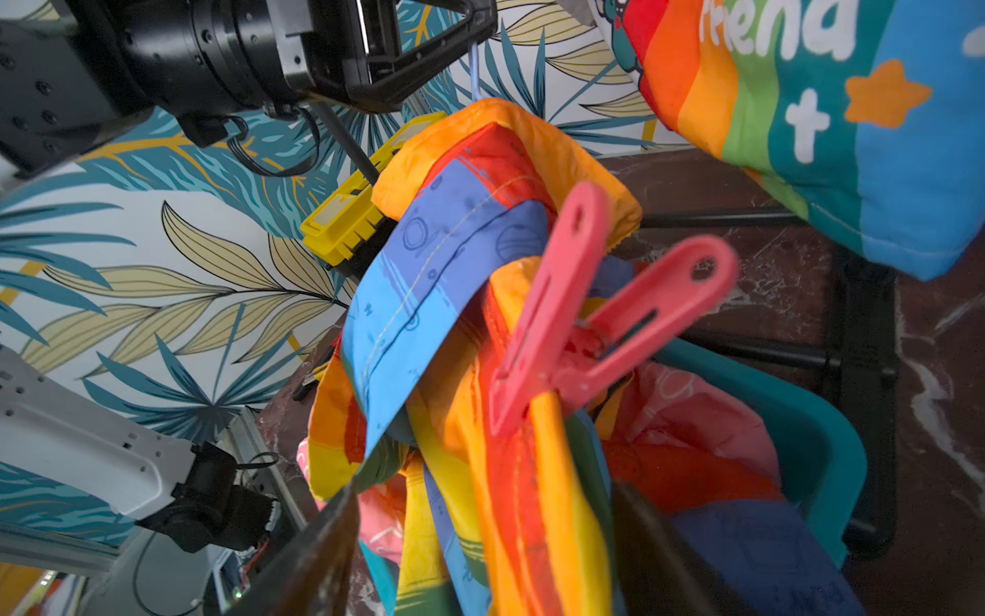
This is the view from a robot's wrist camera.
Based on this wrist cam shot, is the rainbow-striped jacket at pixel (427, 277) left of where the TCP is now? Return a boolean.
true
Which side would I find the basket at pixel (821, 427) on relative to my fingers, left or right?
right
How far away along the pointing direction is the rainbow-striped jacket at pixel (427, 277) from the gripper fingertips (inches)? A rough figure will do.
3 in
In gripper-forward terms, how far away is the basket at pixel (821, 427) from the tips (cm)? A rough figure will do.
8 cm
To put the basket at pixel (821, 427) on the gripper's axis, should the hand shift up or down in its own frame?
down
